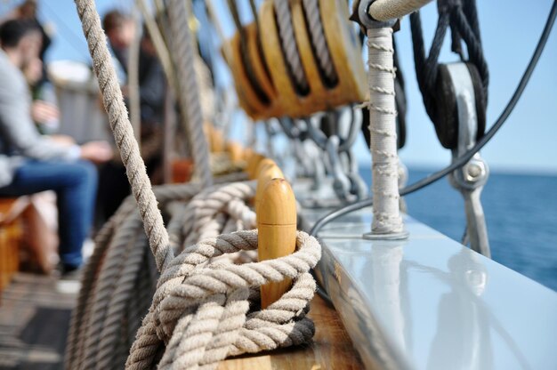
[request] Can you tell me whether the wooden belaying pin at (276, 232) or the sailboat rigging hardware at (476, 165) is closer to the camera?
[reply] the wooden belaying pin
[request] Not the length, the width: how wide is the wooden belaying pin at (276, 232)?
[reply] 4 cm
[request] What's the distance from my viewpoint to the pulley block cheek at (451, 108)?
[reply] 132 cm
